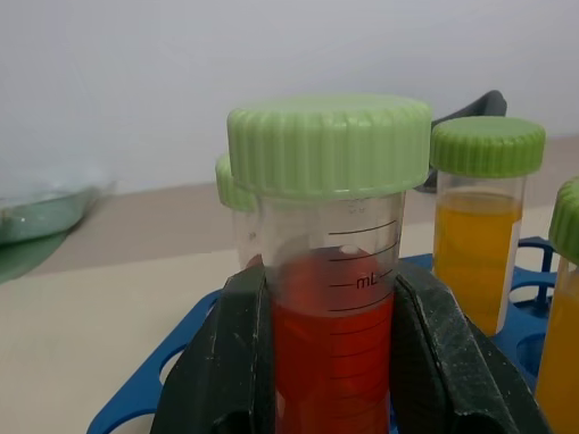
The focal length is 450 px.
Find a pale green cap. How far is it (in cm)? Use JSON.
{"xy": [308, 147], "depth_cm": 6.4}
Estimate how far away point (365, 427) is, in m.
0.086
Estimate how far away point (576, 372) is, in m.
0.104
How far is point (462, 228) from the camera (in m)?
0.154
